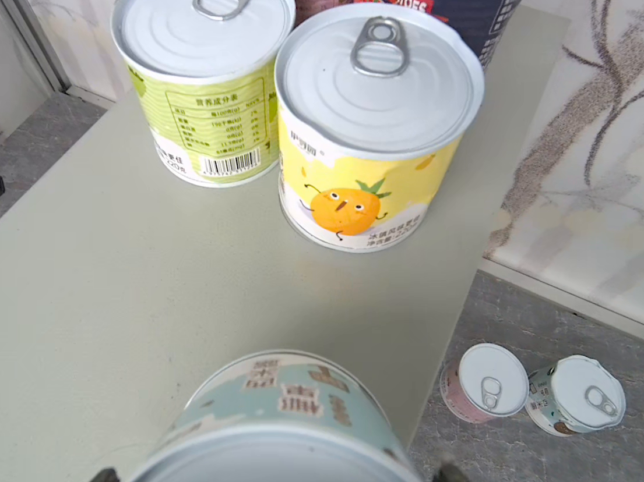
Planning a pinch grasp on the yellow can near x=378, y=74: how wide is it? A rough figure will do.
about 0.06 metres
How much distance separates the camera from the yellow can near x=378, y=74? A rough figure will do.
about 0.15 metres
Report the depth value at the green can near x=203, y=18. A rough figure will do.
about 0.16 metres
